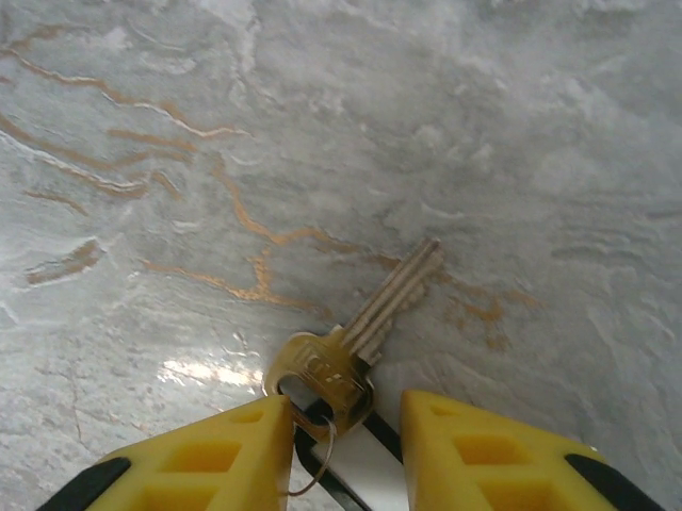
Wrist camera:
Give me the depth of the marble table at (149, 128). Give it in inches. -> Around 3.8in
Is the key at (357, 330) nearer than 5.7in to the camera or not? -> Yes
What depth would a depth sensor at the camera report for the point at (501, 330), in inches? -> Around 3.5in
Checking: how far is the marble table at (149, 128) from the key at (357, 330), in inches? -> Around 2.6in
